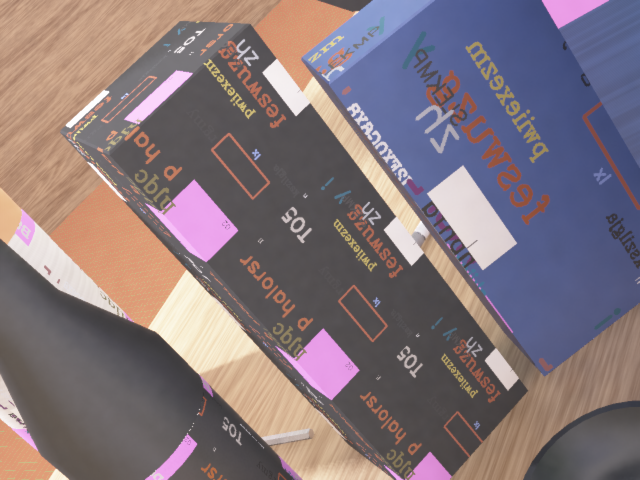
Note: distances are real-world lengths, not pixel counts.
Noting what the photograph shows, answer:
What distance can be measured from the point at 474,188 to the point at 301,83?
326.1 cm

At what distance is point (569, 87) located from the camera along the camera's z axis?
1.298 feet

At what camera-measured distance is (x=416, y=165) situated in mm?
391

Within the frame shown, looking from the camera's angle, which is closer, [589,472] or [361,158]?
[589,472]

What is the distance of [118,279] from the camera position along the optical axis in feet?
10.870

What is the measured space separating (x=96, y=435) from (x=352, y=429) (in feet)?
0.392

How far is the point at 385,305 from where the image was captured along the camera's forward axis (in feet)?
1.320

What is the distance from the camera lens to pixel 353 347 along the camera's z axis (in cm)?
39.9

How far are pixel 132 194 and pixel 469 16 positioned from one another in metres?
0.140

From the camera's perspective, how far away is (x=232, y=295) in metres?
0.381

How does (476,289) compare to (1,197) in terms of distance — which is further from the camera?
(1,197)

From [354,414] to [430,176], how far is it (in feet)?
0.325

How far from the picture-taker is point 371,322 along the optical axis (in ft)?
1.315

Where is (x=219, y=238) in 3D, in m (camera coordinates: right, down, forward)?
(-0.036, -0.001, 0.364)

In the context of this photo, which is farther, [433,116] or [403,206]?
[403,206]

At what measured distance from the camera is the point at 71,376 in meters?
0.344

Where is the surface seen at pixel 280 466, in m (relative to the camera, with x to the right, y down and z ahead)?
(-0.016, 0.089, 0.401)
